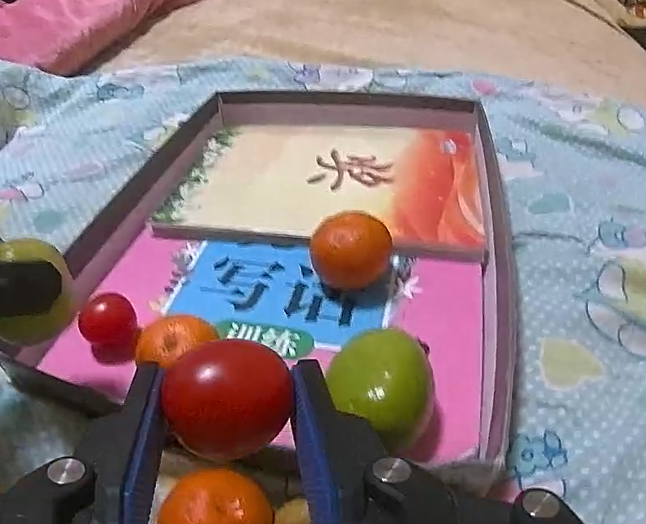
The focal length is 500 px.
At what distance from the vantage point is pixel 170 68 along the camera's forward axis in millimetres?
491

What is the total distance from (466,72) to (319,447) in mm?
458

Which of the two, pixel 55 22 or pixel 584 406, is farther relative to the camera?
pixel 55 22

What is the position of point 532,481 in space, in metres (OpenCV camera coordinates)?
(0.087, 0.086, 0.175)

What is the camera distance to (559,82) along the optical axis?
48.9 centimetres

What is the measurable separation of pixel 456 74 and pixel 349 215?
11.54 inches

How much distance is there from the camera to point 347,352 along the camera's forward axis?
189mm

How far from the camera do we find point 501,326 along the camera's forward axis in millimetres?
209

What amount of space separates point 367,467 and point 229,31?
70.0cm

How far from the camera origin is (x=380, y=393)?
0.17 m

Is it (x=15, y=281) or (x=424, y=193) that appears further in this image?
(x=424, y=193)

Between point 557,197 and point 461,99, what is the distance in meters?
0.11

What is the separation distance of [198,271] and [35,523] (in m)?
0.22

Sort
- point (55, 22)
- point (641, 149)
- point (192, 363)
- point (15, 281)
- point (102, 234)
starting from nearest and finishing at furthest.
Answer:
1. point (192, 363)
2. point (15, 281)
3. point (102, 234)
4. point (641, 149)
5. point (55, 22)

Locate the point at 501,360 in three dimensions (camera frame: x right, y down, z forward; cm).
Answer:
(7.4, 4.0, 19.3)

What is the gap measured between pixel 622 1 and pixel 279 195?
141.5 centimetres

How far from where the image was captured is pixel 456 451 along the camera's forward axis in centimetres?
18.6

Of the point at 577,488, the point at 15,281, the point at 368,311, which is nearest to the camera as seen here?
the point at 15,281

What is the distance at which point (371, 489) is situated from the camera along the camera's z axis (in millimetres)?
79

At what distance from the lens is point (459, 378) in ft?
0.70

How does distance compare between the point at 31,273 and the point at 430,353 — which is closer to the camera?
the point at 31,273

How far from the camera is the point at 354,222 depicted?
248mm

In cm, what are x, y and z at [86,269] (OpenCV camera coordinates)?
(-13.5, 0.5, 26.6)
